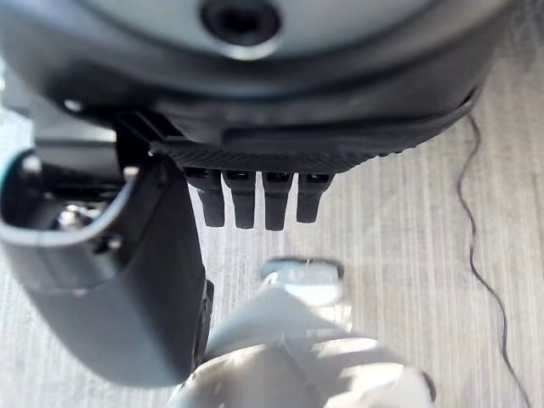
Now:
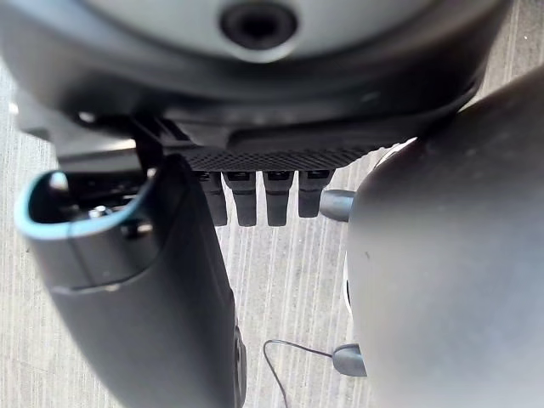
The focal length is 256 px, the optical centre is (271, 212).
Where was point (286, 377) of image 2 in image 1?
out of view
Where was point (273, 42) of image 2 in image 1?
moved
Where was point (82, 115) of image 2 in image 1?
moved
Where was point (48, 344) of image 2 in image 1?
out of view
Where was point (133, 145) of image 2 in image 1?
moved
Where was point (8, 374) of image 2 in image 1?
out of view
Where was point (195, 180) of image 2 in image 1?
on the gripper
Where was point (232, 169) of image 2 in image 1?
on the gripper
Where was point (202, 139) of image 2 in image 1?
on the gripper
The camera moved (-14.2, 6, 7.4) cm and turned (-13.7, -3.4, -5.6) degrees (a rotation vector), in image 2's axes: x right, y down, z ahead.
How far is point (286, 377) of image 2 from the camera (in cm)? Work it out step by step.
In image 1: out of view, so can't triangulate
Estimated depth ≈ 59.5 cm
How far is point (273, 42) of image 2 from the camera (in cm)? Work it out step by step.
In image 1: it moved, so can't triangulate
Estimated depth ≈ 4.3 cm
